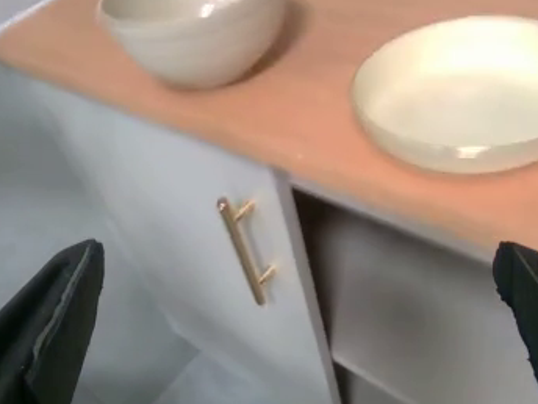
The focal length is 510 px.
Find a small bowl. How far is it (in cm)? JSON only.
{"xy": [196, 32], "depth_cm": 33.0}
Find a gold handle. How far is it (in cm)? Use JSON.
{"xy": [230, 215], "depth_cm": 44.2}
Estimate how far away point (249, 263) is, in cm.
48.9
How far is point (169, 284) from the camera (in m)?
0.840
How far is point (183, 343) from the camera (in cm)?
113.3
